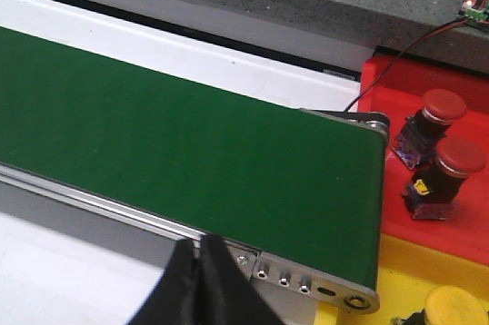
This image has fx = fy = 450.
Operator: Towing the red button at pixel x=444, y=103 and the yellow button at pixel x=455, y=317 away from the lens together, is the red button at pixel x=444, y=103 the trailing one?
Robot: no
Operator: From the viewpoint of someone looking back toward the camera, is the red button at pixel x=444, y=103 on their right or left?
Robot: left
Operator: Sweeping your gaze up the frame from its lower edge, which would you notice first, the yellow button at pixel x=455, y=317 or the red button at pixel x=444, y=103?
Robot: the yellow button
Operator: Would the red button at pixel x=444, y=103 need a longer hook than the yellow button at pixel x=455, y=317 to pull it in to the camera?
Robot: yes
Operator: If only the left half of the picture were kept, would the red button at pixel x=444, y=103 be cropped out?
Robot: yes
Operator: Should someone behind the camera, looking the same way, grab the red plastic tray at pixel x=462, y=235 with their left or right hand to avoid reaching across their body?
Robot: right
